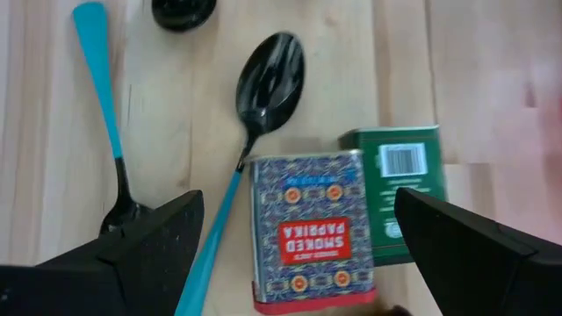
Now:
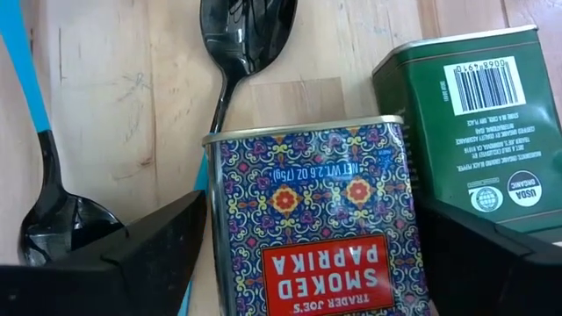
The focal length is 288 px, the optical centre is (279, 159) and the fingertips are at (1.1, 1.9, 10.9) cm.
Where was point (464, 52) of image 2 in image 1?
[393, 138]
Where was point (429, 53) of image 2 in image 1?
[373, 136]
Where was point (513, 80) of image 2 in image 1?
[421, 158]
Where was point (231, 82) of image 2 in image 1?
[253, 136]
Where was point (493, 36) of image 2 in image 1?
[412, 130]
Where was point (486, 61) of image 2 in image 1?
[406, 145]
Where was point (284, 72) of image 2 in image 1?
[286, 132]
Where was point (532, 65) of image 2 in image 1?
[434, 150]
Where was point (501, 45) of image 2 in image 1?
[417, 136]
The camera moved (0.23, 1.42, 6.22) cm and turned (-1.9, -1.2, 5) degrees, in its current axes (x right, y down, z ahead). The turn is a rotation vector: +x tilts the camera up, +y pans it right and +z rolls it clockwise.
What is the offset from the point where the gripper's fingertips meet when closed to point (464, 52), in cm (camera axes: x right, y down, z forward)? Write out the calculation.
Match in image 1: (393, 138)
Lens distortion: small
With the camera's turn undone = (393, 138) rotated by (1.9, 1.2, -5) degrees = (398, 118)
Parallax in x = 398 - 464 = -66 px
Pixels from centre = 398 - 279 = 119 px
Depth = (focal length * move right - pixels from centre * move ahead) / parallax = (288 * 0.23 - 119 * 6.22) / (-66) = (66.24 - 740.18) / (-66) = -673.94 / (-66) = 10.2 cm
Right of the camera = (x - centre x) * depth / focal length = (464 - 279) * 10.2 / 288 = 6.6 cm
Down from the camera = (y - centre y) * depth / focal length = (52 - 159) * 10.2 / 288 = -3.8 cm
From the fingertips = (right, down, depth) - fingertips = (6.6, -3.8, 10.2) - (1.1, 1.9, 10.9) = (5.5, -5.7, -0.7) cm
If I closed now, would that point be between the fingertips? no
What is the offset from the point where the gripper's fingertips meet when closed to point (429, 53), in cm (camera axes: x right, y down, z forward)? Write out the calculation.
Match in image 1: (373, 136)
Lens distortion: small
With the camera's turn undone = (373, 136) rotated by (1.9, 1.2, -5) degrees = (377, 118)
Parallax in y = 118 - 53 = 65 px
Pixels from centre = 118 - 159 = -41 px
Depth = (focal length * move down - pixels from centre * move ahead) / parallax = (288 * 1.42 - (-41) * 6.22) / 65 = (408.96 - (-255.02)) / 65 = 663.98 / 65 = 10.2 cm
Right of the camera = (x - centre x) * depth / focal length = (429 - 279) * 10.2 / 288 = 5.3 cm
Down from the camera = (y - centre y) * depth / focal length = (53 - 159) * 10.2 / 288 = -3.8 cm
From the fingertips = (right, down, depth) - fingertips = (5.3, -3.8, 10.2) - (1.1, 1.9, 10.9) = (4.2, -5.7, -0.7) cm
If I closed now, would that point be between the fingertips? no
